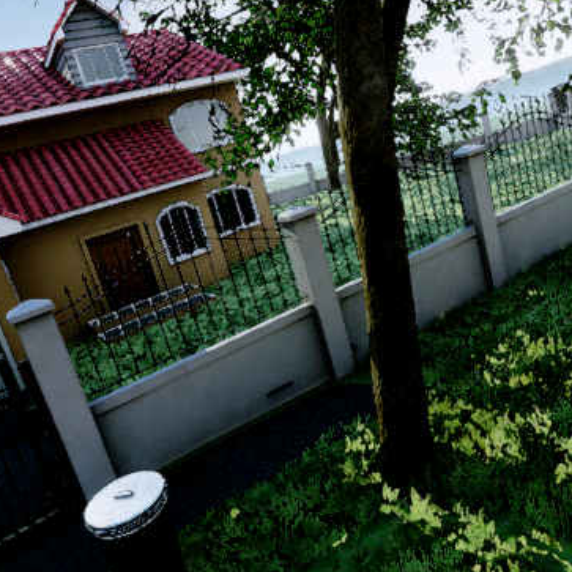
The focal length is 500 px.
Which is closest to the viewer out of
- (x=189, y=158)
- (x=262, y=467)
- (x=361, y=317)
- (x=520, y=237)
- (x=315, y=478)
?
(x=315, y=478)

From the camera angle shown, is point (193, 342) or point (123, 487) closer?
point (123, 487)

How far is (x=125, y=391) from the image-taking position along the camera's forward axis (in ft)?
19.6

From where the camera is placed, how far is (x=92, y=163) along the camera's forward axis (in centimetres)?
1406

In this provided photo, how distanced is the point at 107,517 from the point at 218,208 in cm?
1436

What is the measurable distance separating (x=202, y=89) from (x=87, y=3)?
422cm

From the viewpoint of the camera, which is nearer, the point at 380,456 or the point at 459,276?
the point at 380,456

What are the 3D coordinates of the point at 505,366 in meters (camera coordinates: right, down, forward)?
(2.67, 0.98, 6.40)

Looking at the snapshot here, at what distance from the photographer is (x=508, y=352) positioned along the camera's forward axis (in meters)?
6.68

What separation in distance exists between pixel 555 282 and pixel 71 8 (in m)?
14.5

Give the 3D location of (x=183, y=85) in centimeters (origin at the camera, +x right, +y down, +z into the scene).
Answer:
(-332, -643, 1583)

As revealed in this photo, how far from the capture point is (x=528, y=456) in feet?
15.5

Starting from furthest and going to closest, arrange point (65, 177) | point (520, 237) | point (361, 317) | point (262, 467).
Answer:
1. point (65, 177)
2. point (520, 237)
3. point (361, 317)
4. point (262, 467)

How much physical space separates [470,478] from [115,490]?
10.3ft

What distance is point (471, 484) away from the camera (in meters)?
4.60

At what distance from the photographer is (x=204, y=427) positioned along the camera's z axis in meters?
6.58

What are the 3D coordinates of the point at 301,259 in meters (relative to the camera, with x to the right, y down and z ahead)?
(0.20, -0.38, 7.11)

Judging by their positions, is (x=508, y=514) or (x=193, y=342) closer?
(x=508, y=514)

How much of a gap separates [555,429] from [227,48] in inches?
1125

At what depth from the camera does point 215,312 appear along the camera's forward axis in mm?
11955

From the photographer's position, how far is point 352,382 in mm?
7349

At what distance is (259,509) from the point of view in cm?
504

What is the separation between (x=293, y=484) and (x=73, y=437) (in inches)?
99.1
